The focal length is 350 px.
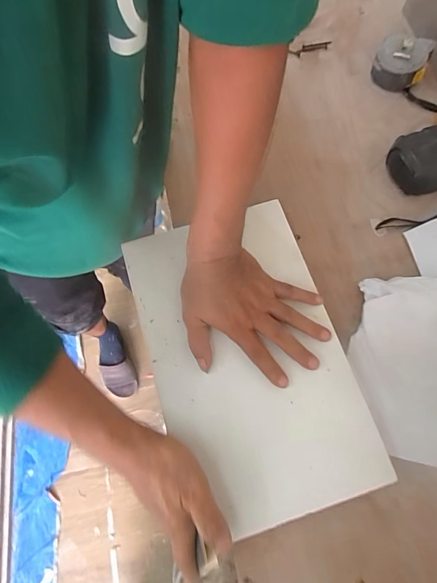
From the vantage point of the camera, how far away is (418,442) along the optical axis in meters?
0.374

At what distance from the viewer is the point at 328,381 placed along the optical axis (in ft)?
1.246

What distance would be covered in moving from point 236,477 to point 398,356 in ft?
0.716

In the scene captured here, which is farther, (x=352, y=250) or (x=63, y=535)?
(x=63, y=535)

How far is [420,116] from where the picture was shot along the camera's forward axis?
51.4 centimetres

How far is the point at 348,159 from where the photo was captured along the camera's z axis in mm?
490

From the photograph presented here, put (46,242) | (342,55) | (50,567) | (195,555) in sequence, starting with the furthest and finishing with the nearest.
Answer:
1. (50,567)
2. (342,55)
3. (46,242)
4. (195,555)

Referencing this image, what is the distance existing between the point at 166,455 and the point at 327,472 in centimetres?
16.3

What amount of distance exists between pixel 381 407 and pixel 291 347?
117 mm

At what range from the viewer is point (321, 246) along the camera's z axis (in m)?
0.451

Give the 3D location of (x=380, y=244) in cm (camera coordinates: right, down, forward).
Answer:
(20.8, -6.0, 45.1)

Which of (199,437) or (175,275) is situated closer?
(199,437)

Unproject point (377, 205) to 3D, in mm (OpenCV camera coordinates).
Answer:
(211, -115, 468)

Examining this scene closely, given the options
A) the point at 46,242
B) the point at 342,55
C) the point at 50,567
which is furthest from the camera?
the point at 50,567

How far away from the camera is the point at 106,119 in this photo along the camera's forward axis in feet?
0.921

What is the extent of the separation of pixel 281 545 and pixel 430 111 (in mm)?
582

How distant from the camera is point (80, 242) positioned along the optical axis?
1.549 ft

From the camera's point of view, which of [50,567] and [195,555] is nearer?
[195,555]

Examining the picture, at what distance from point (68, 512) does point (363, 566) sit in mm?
982

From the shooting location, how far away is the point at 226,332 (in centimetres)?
37.8

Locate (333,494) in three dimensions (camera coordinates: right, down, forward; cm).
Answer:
(11.1, 19.6, 34.1)

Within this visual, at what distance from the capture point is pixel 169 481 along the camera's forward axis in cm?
29.9

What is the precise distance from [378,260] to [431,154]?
5.82 inches
